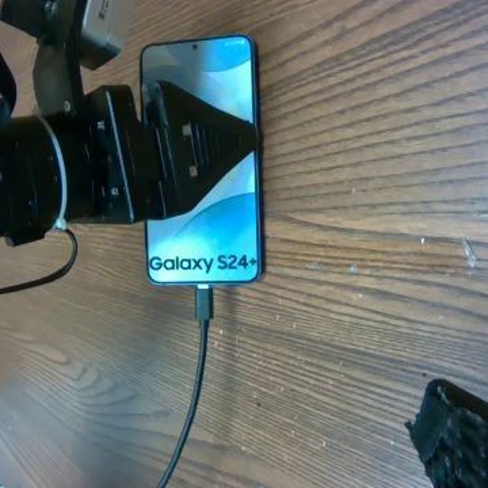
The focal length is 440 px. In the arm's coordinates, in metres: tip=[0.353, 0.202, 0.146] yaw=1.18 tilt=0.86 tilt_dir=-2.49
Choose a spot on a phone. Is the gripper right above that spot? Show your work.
Phone: pixel (205, 241)
Going straight down, the gripper lands at: (446, 309)
Gap right in the image: about -0.138 m
Gap up in the image: about 0.028 m
Image right, in the arm's axes = (cos(yaw), sin(yaw)) = (cos(1.18), sin(1.18)) = (0.381, 0.925)
Image up, in the arm's axes = (-sin(yaw), cos(yaw)) = (-0.925, 0.381)
Move = gap right * image right + gap up * image up = -0.138 * (0.381, 0.925) + 0.028 * (-0.925, 0.381) = (-0.078, -0.117) m
Goal = tip + move = (0.353, 0.202) + (-0.078, -0.117) = (0.275, 0.085) m
Length of the move = sqrt((-0.078)^2 + (-0.117)^2) = 0.141 m
Lined up (within 0.02 m)? 0.141 >= 0.02, so no
